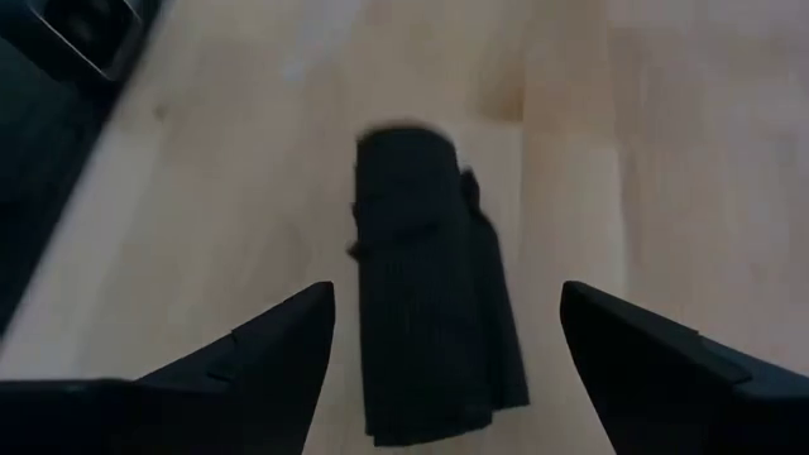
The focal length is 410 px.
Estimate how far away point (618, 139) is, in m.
0.185
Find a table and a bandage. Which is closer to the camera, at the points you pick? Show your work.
Table: pixel (657, 152), depth ≈ 18.2 cm
Bandage: pixel (430, 278), depth ≈ 12.9 cm
Depths: 12.9 < 18.2
Closer to the camera: bandage
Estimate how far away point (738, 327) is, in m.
0.153
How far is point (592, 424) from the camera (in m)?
0.144
